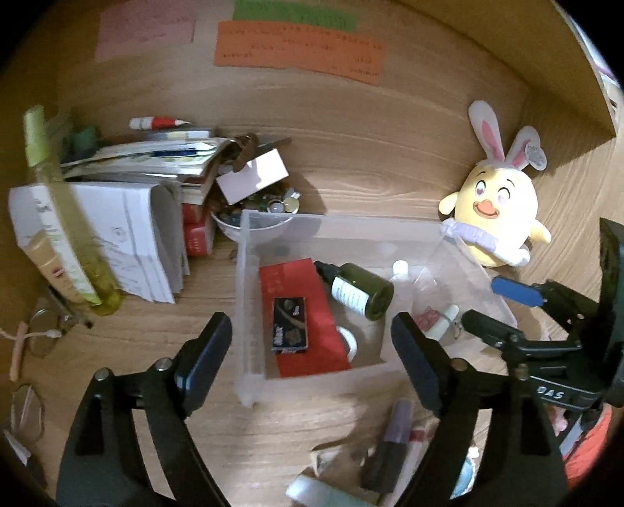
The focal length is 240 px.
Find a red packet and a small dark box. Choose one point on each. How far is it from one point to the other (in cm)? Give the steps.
Red packet: pixel (323, 338), depth: about 18.5 cm
Small dark box: pixel (289, 330), depth: about 18.0 cm
Difference in the image plane: about 2.8 cm
Depth difference = 18.5 - 18.0 = 0.5 cm
Straight-line distance = sqrt(difference in the image plane^2 + depth difference^2) = sqrt(2.8^2 + 0.5^2) = 2.8 cm
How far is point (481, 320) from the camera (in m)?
0.14
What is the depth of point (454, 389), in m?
0.06
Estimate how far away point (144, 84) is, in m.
0.18
